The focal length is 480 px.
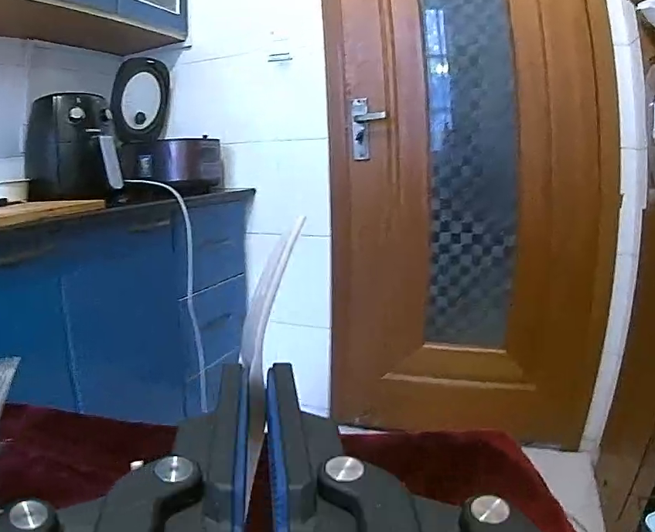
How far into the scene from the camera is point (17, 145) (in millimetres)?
1151

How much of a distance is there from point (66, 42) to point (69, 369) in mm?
1052

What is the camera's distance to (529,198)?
4.099 feet

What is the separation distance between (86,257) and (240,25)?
96.2 cm

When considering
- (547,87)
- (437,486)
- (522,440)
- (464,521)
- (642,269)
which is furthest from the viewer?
(522,440)

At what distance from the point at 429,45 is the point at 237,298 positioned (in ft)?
3.22

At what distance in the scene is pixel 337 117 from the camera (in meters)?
1.36

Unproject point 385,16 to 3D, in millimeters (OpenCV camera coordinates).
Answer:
(191, -721, 1246)

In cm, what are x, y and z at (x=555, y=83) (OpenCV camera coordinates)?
(65.8, -49.8, 115.4)

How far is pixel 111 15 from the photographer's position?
1.09 metres

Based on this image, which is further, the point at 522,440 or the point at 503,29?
the point at 522,440

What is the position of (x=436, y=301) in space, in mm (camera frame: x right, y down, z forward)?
(327, 104, 1390)

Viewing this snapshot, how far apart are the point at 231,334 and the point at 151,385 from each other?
1.325ft

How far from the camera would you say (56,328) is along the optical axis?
2.650 feet

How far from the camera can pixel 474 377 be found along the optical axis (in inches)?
54.80

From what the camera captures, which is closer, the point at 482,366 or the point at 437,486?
the point at 437,486

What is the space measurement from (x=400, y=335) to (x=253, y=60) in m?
0.98

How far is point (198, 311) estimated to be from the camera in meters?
1.29

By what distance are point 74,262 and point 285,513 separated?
91.7 cm

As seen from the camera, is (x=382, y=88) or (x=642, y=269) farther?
(x=382, y=88)

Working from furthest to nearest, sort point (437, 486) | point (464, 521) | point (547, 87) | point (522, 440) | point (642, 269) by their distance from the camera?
1. point (522, 440)
2. point (547, 87)
3. point (642, 269)
4. point (437, 486)
5. point (464, 521)

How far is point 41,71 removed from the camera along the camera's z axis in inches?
46.89

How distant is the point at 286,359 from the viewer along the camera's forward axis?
1605 mm
